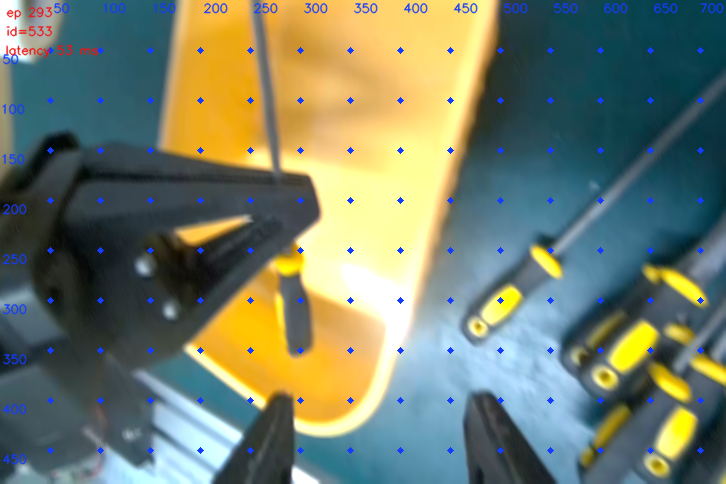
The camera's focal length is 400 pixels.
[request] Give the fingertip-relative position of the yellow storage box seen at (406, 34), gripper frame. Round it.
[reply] right: 2 cm, up: 7 cm and forward: 18 cm
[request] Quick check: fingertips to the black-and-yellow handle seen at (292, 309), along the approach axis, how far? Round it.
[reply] 7 cm
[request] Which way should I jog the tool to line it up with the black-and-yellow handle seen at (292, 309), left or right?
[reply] left
